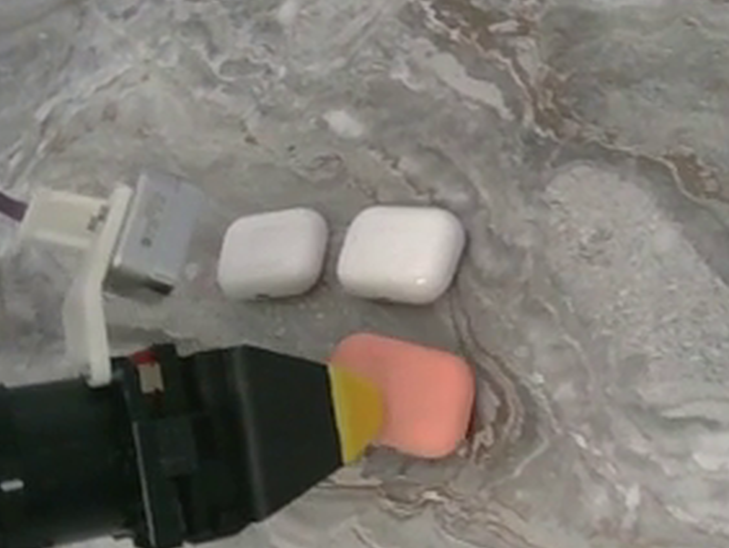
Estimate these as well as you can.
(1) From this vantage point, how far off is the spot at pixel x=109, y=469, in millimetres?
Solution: 326
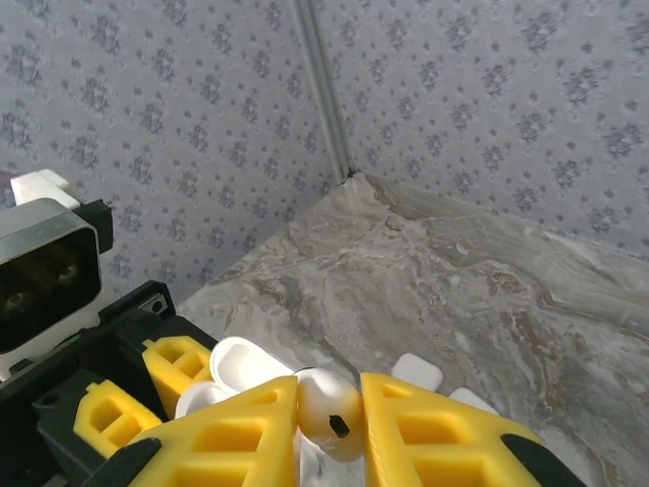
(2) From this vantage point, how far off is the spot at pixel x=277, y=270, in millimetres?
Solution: 726
